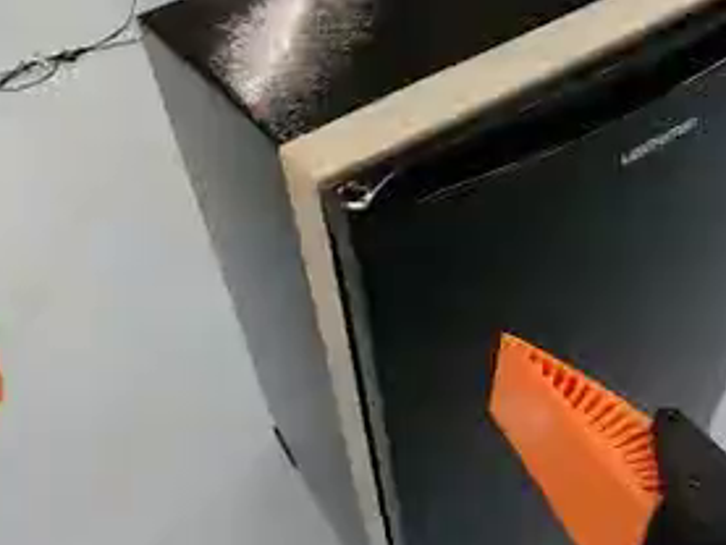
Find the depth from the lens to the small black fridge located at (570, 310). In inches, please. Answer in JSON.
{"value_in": 20.6}
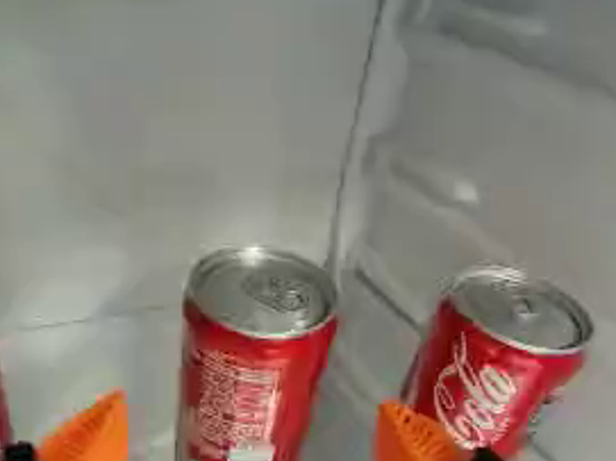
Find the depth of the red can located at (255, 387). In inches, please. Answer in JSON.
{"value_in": 7.2}
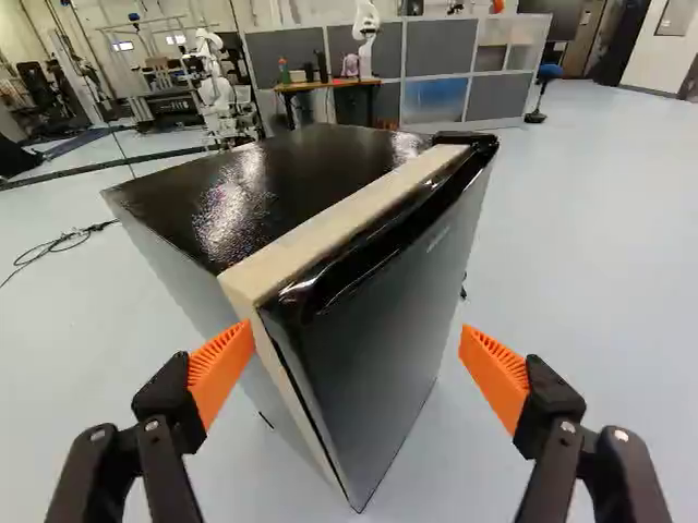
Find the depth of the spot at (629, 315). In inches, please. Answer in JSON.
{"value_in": 44.1}
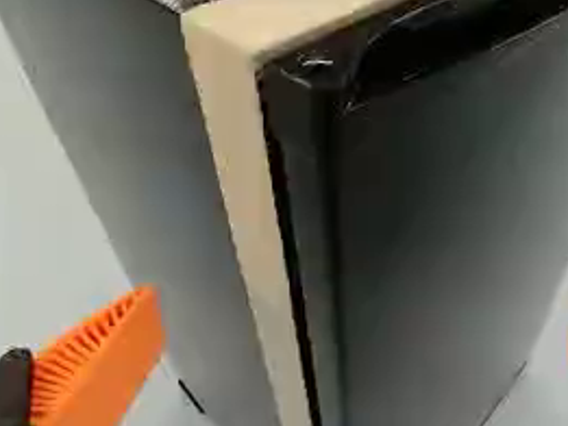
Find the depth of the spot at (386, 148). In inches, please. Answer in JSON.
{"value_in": 8.6}
